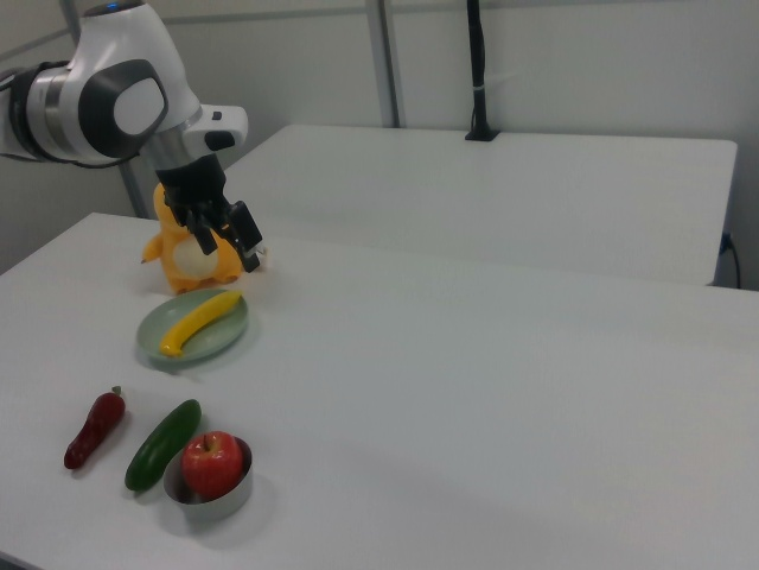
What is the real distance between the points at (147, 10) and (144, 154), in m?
0.161
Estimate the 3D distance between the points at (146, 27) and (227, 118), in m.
0.131
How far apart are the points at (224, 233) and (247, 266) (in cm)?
5.5
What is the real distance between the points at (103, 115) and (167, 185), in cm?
16.9
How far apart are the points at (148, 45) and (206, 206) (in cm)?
20.7
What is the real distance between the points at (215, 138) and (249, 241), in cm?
13.6
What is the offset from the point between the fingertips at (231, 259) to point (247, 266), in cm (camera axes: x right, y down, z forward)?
2.9, 1.1, -4.2
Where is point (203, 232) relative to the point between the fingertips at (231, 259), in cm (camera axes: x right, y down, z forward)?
-4.0, -3.7, 0.6
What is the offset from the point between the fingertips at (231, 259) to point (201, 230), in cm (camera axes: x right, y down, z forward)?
-4.3, -3.9, 0.3
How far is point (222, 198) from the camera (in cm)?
88.8
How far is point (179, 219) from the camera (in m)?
0.971
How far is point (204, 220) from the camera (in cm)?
90.2
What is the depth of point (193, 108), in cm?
82.3
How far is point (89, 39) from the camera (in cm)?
72.7
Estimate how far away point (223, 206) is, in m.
0.887
